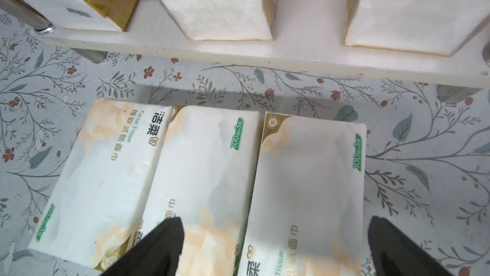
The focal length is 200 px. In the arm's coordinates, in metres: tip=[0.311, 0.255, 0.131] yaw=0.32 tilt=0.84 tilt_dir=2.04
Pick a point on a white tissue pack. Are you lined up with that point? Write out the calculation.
White tissue pack: at (302, 242)
Going straight down, the gripper lands at: (288, 219)
Gap right in the image ≈ 0.009 m
Gap up in the image ≈ -0.014 m
Image right, in the arm's axes = (cos(yaw), sin(yaw)) = (cos(0.32), sin(0.32)) = (0.949, 0.315)
Image up, in the arm's axes = (-sin(yaw), cos(yaw)) = (-0.315, 0.949)
Move = gap right × image right + gap up × image up = 0.009 × (0.949, 0.315) + (-0.014) × (-0.315, 0.949) = (0.013, -0.010) m
Target = tip + move = (0.311, 0.255) + (0.013, -0.010) = (0.324, 0.245) m
Length of the move = √(0.013² + (-0.010)²) = 0.016 m
Lined up (within 0.02 m)? 0.016 < 0.02, so yes
